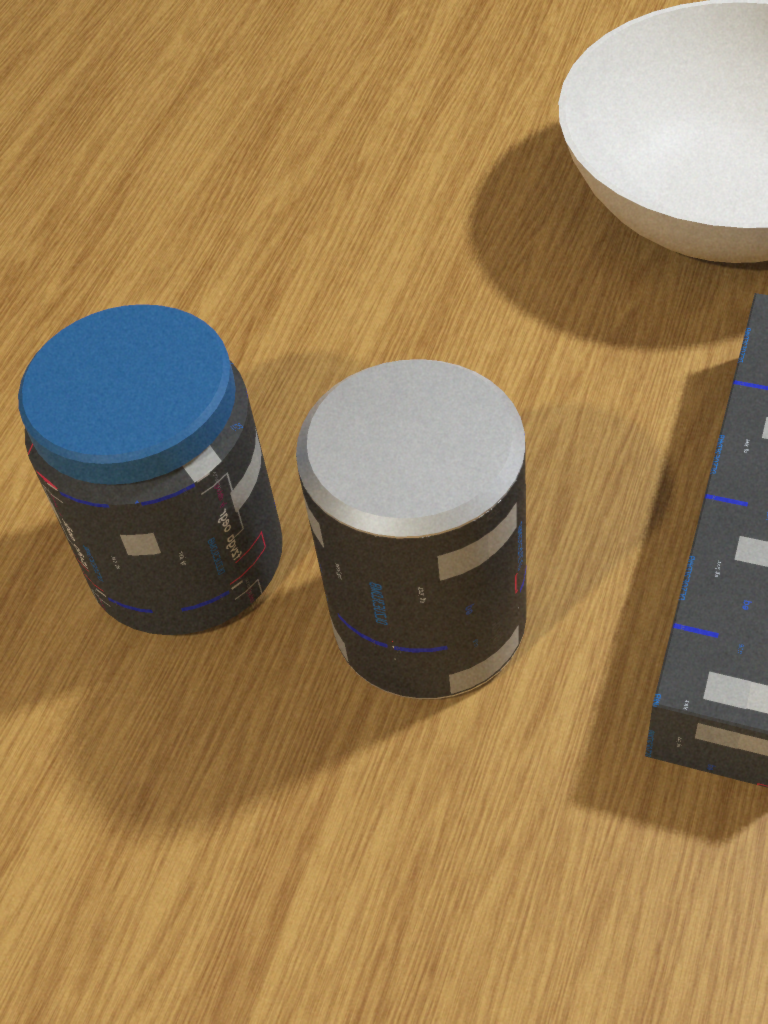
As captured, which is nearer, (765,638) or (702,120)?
(765,638)

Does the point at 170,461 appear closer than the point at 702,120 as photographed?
Yes

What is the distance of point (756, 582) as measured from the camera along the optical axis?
1.548ft

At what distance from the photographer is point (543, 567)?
1.738 feet

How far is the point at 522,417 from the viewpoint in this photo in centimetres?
57.7

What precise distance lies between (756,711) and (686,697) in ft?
0.074

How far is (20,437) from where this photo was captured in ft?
1.953

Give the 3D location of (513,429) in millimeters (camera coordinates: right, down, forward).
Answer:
(41, -26, 431)

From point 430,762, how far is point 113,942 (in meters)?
0.124

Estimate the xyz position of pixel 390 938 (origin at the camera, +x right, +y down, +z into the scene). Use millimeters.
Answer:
(2, 141, 447)

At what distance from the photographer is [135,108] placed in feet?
2.403

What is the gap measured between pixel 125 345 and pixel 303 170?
0.829 feet

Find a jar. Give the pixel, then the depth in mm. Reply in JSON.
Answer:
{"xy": [153, 467], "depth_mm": 445}

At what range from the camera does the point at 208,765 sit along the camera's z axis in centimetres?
49.1

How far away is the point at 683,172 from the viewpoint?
2.152ft

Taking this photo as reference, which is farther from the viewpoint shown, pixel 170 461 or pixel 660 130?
pixel 660 130

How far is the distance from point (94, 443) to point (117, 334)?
5.0 centimetres

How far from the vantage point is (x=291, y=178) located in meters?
0.685
